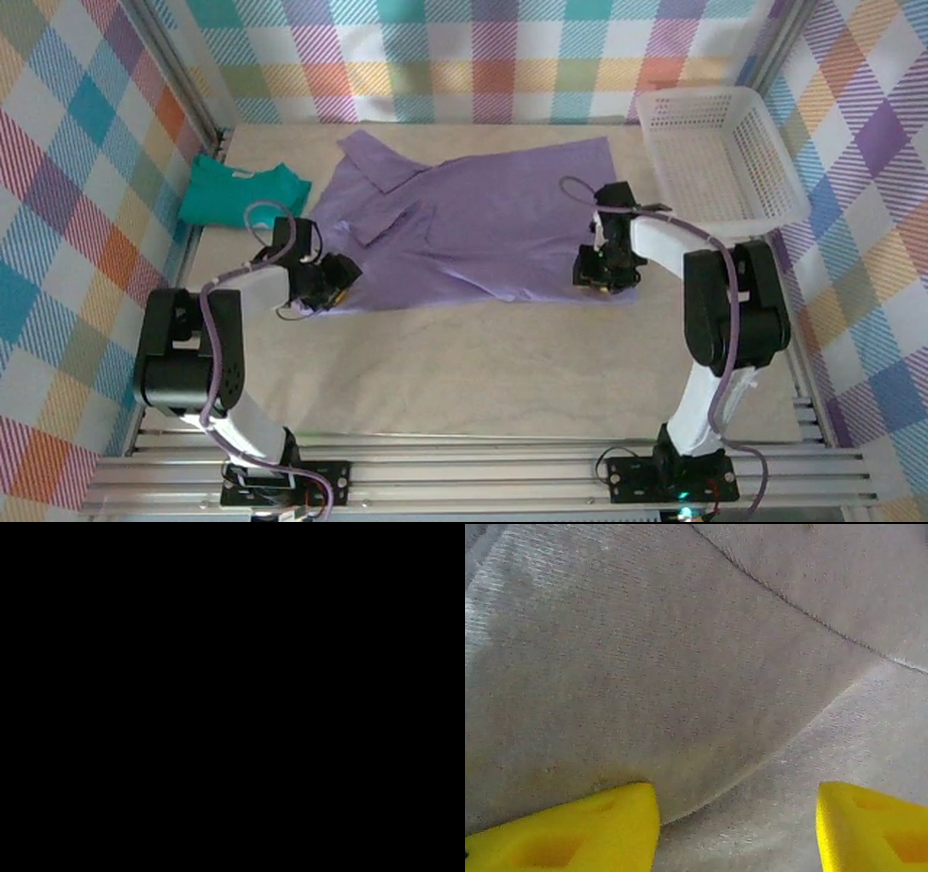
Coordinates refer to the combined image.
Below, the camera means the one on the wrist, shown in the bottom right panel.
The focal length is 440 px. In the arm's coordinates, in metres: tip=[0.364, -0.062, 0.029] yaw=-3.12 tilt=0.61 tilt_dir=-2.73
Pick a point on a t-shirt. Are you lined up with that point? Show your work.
T-shirt: pixel (714, 595)
Spot straight below the gripper: (709, 784)
Error right in the picture ≈ 0.002 m
Error up in the picture ≈ 0.044 m
Picture right, in the arm's axes = (cos(yaw), sin(yaw)) = (cos(-3.12), sin(-3.12)) = (-1.000, -0.022)
Picture up, in the arm's axes = (-sin(yaw), cos(yaw)) = (0.022, -1.000)
Move = error right · picture right + error up · picture up = 0.002 · (-1.000, -0.022) + 0.044 · (0.022, -1.000) = (-0.001, -0.044) m
Target = tip + move = (0.364, -0.062) + (-0.001, -0.044) = (0.363, -0.106) m
Length of the move = √((-0.001)² + (-0.044)²) = 0.044 m
Lined up (within 0.02 m)? 0.044 ≥ 0.02, so no
